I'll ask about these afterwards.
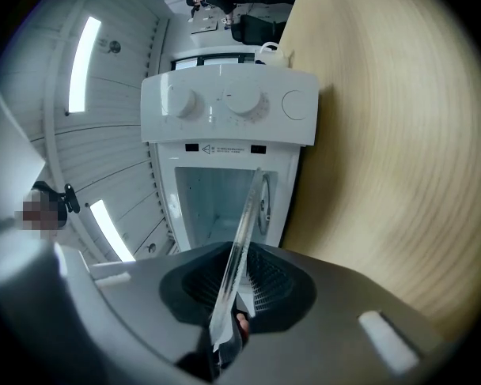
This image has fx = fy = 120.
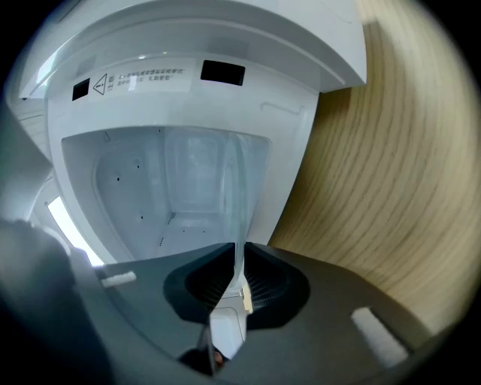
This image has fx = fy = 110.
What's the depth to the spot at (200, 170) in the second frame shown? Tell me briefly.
About 308 mm from the camera.
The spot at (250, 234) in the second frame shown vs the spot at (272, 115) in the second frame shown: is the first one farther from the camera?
Yes.
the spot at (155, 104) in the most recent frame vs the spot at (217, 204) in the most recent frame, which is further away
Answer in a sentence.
The spot at (217, 204) in the most recent frame is further.
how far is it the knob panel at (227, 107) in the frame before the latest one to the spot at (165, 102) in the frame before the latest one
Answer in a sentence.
That's roughly 75 mm.
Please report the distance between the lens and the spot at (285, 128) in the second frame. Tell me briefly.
Maybe 61 mm.
